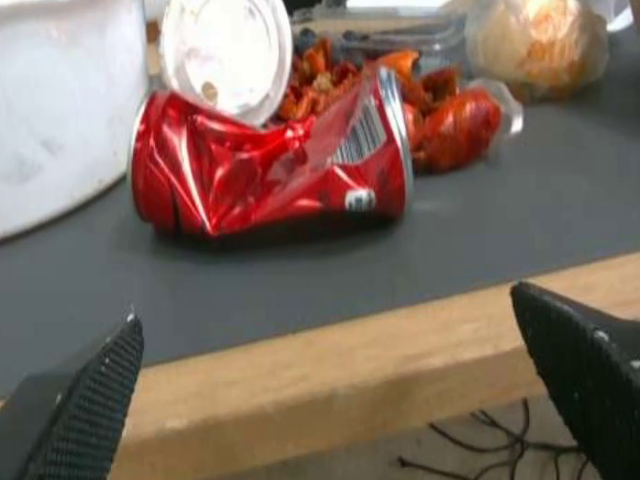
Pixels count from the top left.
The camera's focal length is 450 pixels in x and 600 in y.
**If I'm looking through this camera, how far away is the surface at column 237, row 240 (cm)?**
That's 22.1 cm.

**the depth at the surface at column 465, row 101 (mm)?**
About 251 mm.

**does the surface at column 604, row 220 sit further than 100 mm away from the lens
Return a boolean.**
true

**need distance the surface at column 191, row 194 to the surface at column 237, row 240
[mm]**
roughly 29 mm

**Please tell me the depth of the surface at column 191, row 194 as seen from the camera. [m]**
0.205 m.

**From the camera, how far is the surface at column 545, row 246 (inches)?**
Close to 7.9 in.

